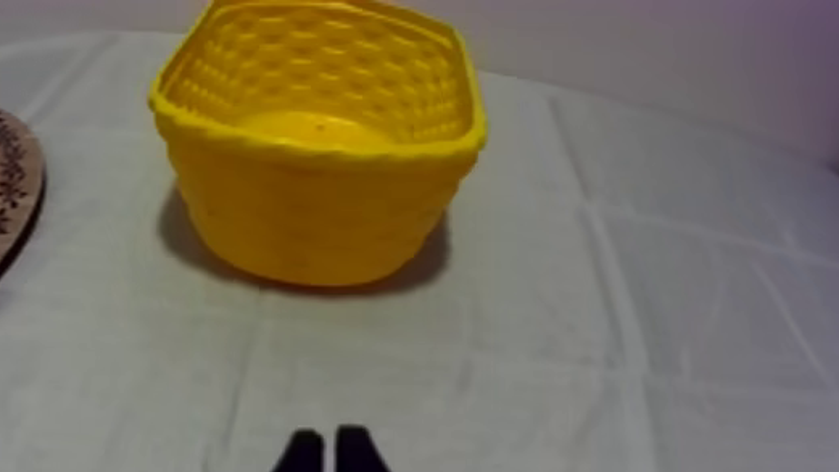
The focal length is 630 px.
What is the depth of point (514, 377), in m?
0.337
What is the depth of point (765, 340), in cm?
39.2
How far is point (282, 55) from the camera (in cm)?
45.2
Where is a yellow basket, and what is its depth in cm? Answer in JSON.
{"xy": [316, 103], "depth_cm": 48.1}
